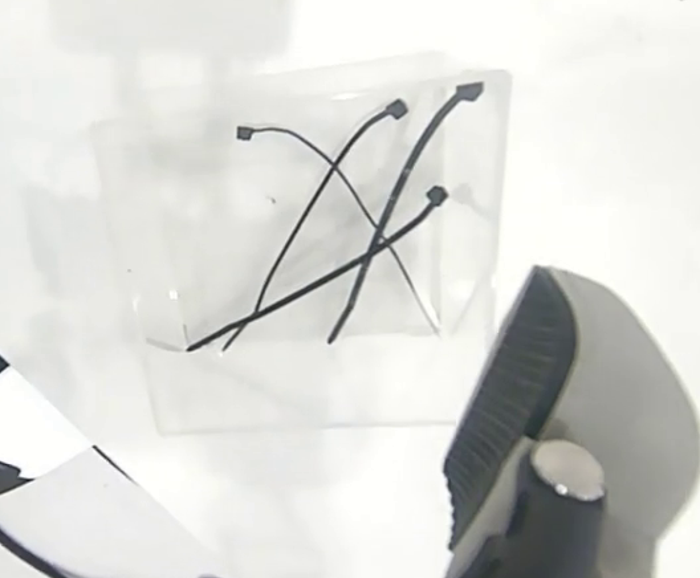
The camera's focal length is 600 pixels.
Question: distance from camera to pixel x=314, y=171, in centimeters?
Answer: ~17.4 cm.

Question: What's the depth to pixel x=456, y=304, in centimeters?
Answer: ~19.9 cm.

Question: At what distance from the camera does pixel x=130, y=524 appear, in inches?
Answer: ~38.2 in.

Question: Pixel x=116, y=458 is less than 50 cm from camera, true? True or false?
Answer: True.

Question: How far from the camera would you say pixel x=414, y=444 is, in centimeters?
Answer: ~22.1 cm.

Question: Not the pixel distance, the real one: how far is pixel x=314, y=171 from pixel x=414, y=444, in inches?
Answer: ~4.2 in.

